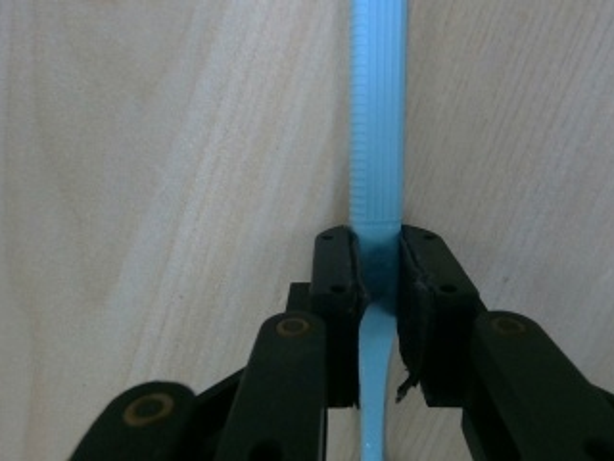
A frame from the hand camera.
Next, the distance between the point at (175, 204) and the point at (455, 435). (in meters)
approx. 0.11 meters
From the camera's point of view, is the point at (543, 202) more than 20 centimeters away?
no
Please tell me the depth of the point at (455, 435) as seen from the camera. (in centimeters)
approx. 12 centimeters
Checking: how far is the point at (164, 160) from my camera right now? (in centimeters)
approx. 11 centimeters
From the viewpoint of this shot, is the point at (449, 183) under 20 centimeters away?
yes
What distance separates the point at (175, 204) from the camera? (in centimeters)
approx. 11 centimeters
